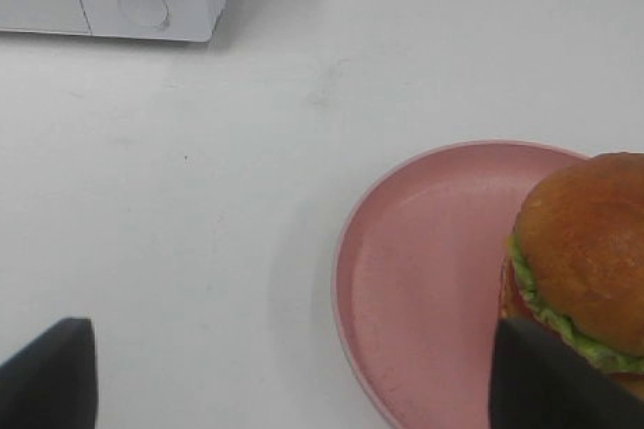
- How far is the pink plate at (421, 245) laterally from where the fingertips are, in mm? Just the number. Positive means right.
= 78
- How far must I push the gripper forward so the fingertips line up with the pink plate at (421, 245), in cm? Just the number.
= 26.0
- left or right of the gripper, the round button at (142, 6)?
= left
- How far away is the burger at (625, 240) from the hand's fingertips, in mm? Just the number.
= 213
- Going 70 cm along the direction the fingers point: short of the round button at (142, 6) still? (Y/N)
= N
